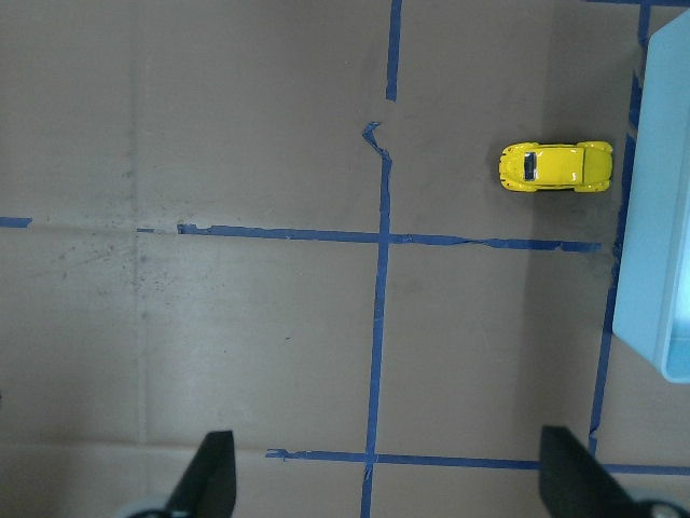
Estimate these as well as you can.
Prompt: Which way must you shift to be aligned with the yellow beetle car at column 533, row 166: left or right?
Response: Right, that's it.

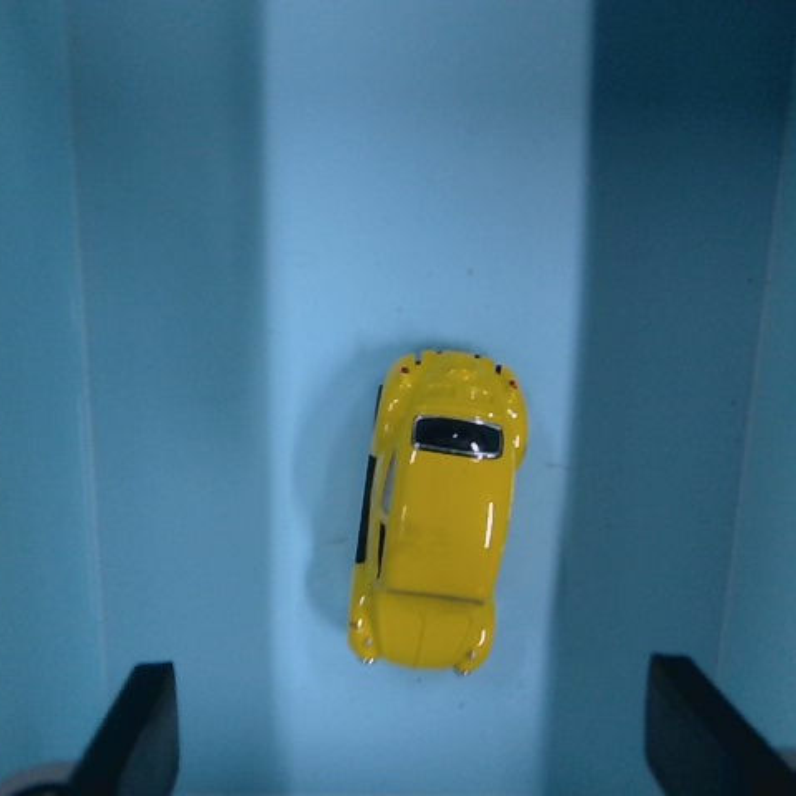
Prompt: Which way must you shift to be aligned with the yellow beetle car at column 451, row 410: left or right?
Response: Right, that's it.

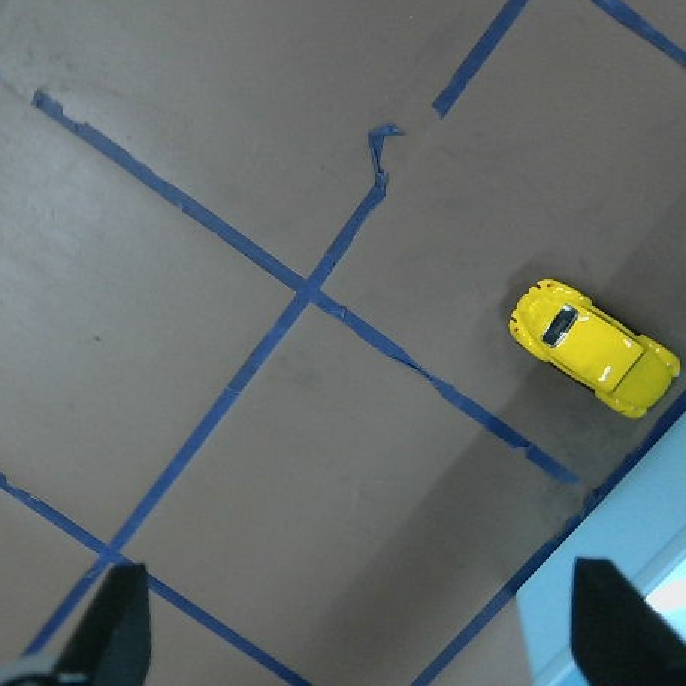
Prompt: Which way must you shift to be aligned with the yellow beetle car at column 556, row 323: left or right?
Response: Right, that's it.

